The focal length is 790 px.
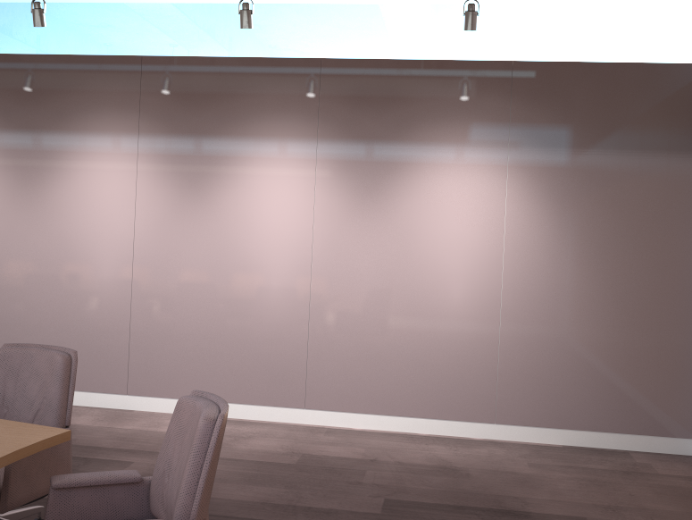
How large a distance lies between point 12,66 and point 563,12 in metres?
4.76

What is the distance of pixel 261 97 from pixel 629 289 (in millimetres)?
3356

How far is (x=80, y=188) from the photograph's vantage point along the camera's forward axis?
6.82m

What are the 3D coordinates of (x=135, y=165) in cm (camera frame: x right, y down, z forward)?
(-181, -81, 675)

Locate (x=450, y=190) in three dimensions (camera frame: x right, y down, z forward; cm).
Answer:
(84, -56, 641)

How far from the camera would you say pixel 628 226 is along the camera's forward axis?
6231 mm

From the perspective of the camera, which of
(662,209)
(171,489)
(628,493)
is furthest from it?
(662,209)

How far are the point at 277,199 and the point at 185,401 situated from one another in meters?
3.74

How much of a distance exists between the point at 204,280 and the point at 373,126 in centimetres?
192

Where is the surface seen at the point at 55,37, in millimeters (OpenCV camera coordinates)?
(-2654, -2030, 7174)

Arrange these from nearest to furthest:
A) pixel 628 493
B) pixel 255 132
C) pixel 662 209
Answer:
pixel 628 493, pixel 662 209, pixel 255 132

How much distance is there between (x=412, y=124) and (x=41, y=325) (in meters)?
3.64

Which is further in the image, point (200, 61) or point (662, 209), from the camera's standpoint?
point (200, 61)

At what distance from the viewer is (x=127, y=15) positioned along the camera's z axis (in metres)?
7.08

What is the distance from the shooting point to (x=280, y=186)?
6.59 meters

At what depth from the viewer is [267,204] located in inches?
260

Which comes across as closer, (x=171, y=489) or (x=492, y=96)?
(x=171, y=489)

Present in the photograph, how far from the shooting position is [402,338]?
6.49 m

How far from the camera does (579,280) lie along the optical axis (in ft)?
20.6

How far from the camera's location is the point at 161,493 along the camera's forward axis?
117 inches

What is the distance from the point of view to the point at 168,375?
22.2 ft

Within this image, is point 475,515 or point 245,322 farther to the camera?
point 245,322

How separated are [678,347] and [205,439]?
15.3ft
